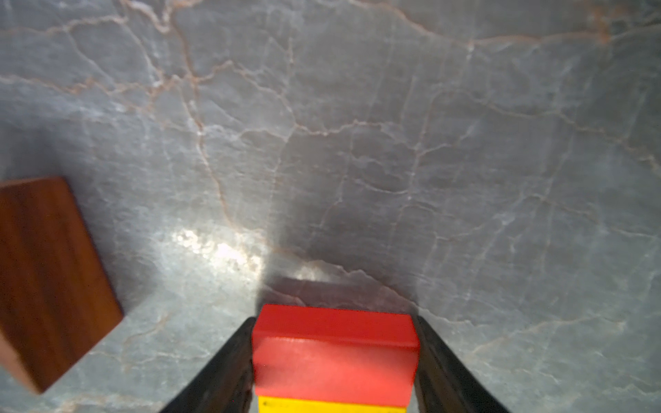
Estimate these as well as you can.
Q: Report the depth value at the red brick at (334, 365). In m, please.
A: 0.081 m
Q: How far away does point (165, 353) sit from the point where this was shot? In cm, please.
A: 10.2 cm
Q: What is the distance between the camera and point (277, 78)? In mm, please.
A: 69 mm
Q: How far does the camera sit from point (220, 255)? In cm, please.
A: 8.7 cm
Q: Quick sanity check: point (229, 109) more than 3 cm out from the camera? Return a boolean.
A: true
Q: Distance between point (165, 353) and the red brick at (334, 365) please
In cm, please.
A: 7.8 cm
